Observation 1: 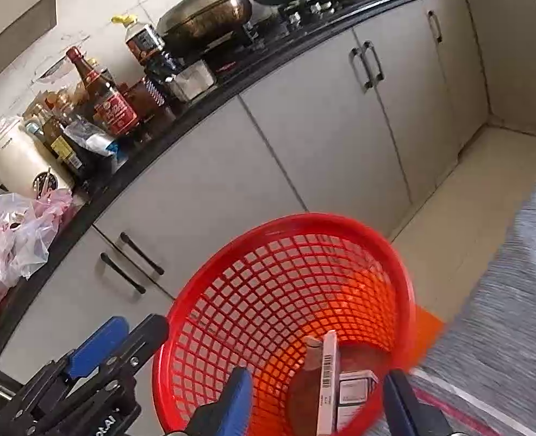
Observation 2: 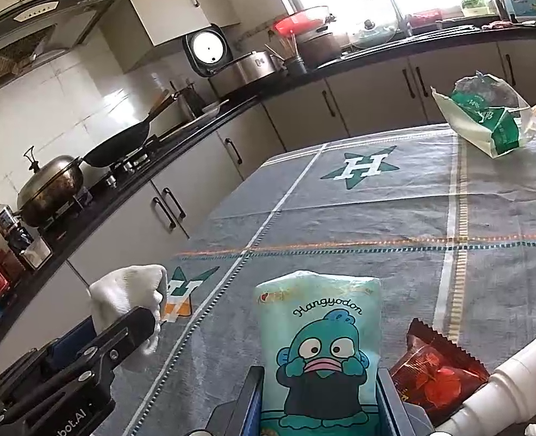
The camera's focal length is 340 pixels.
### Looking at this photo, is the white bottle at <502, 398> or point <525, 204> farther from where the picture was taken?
point <525, 204>

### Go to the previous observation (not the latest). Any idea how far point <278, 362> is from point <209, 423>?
about 28.8 centimetres

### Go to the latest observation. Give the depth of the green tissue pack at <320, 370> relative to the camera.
about 9.7 centimetres

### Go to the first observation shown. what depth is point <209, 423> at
about 8.2 centimetres

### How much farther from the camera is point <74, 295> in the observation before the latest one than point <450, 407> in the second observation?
47.7 centimetres

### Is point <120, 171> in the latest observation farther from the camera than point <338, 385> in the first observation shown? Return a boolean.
true

